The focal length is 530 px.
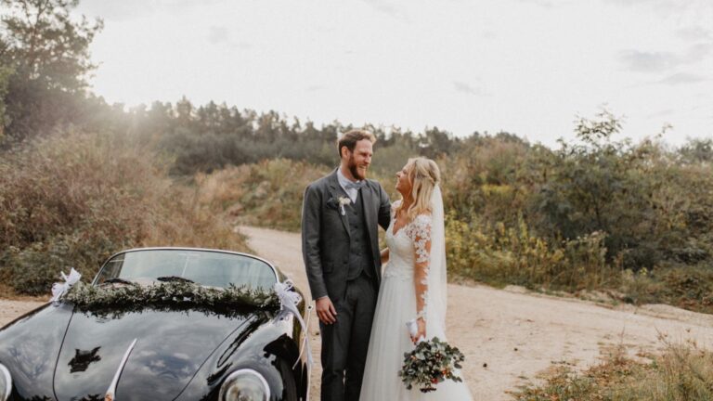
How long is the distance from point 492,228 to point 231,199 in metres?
13.6

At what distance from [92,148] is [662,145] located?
47.2 ft

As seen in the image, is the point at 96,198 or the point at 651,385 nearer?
the point at 651,385

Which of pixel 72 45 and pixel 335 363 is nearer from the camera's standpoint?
pixel 335 363

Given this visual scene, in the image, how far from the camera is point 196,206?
40.0 feet

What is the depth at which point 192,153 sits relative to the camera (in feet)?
116

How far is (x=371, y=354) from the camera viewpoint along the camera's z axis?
4.00 m

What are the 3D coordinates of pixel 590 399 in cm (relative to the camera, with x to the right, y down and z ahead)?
(205, 174, 461)

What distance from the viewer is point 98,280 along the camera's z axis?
168 inches

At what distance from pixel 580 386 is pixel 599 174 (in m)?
7.87

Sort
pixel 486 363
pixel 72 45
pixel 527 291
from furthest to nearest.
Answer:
1. pixel 72 45
2. pixel 527 291
3. pixel 486 363

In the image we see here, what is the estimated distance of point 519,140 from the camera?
18.5 m

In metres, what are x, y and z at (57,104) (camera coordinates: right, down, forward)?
(-9.23, -2.96, 16.25)

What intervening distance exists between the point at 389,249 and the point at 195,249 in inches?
66.2

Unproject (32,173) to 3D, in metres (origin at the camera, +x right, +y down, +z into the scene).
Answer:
(-5.89, -0.50, 9.60)

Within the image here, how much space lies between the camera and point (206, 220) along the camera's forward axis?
1175 cm

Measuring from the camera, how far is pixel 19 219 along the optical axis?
29.8 feet

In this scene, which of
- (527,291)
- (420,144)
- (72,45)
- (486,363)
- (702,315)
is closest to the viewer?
(486,363)

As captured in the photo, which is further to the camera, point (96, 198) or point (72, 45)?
point (72, 45)

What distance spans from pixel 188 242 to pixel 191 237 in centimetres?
27

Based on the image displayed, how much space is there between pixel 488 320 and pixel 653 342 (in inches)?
89.6

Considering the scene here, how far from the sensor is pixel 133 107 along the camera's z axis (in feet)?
101

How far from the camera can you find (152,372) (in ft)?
9.44
